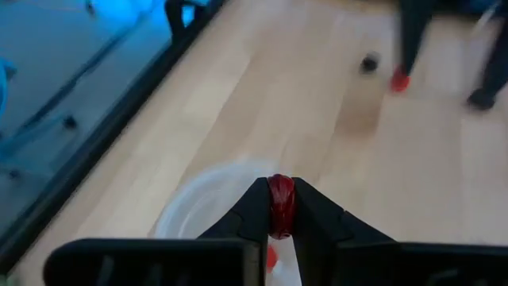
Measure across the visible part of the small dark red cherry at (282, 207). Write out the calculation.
Real span ≈ 2.4 cm
Edges: (280, 174), (284, 237)
Apparent span = sqrt((284 - 280)^2 + (237 - 174)^2) = 63 px
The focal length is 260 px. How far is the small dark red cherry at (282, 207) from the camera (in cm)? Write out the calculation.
Depth = focal length * real span / apparent span = 260 * 2.4 / 63 = 9.9 cm
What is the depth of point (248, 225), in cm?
6.6
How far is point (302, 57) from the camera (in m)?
0.38
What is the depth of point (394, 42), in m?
0.39
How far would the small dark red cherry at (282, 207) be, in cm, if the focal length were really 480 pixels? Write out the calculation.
Depth = focal length * real span / apparent span = 480 * 2.4 / 63 = 18.3 cm
